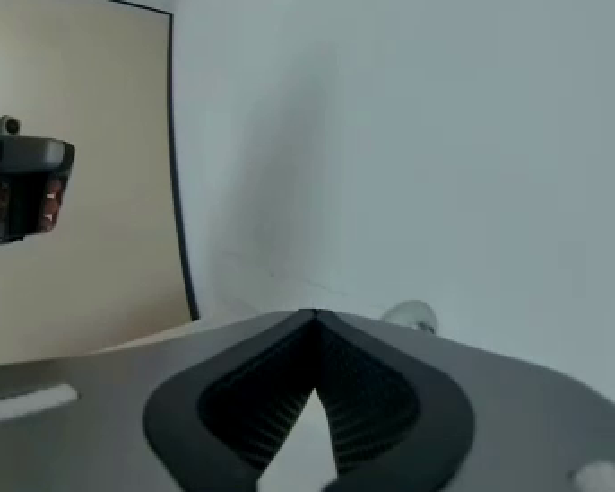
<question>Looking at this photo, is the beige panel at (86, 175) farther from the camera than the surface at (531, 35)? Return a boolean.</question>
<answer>True</answer>
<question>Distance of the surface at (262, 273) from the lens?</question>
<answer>61.7cm.</answer>
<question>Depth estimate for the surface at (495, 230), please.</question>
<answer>27.5cm.</answer>
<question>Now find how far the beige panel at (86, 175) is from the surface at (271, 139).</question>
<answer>62.8cm.</answer>
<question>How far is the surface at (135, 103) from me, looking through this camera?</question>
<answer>75.3cm.</answer>
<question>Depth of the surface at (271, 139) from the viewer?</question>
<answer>50.4cm.</answer>
